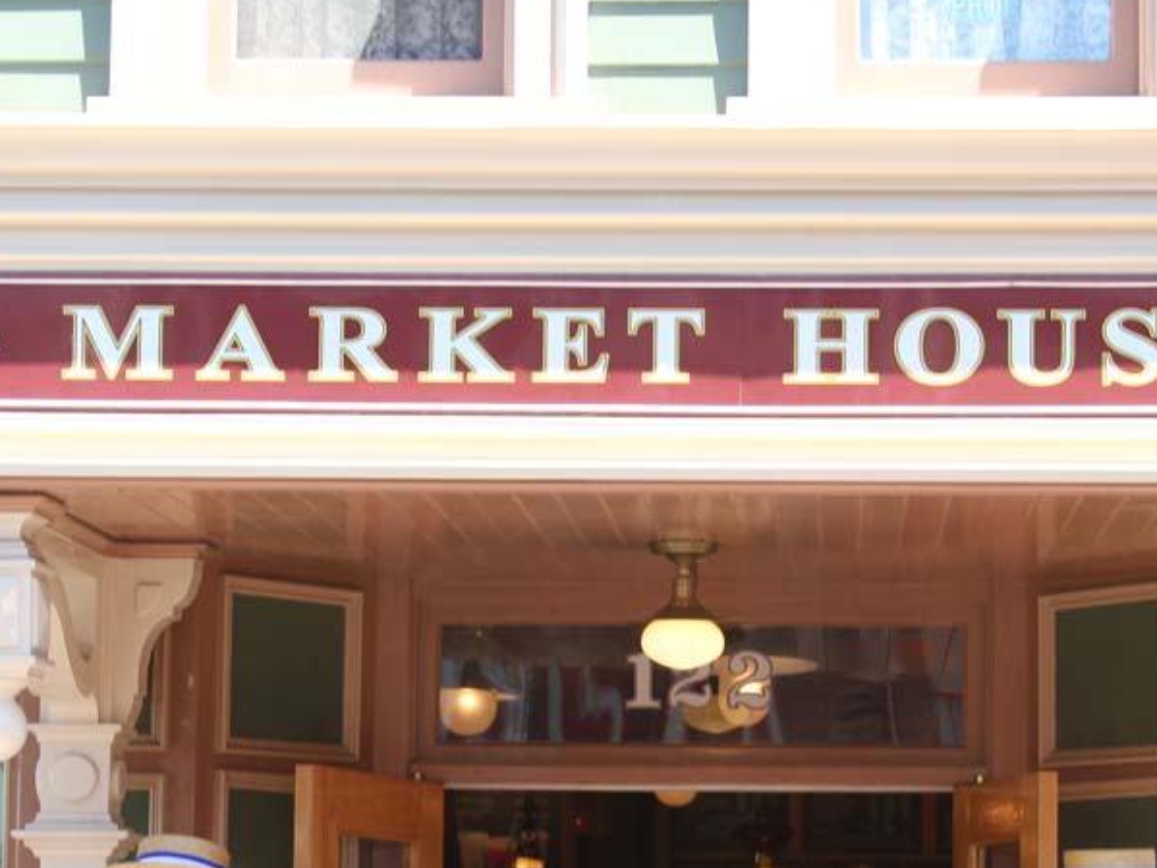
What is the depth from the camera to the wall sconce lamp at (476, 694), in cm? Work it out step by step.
Edge pixels: (487, 674), (442, 728)
True span across the line of sight ≈ 23.2 cm
Apparent span = √((487 - 442)² + (728 - 674)²) = 70 px
Focal length ≈ 2680 px
Distance from the camera = focal length × true span / apparent span = 2680 × 23.2 / 70 = 888.2 cm
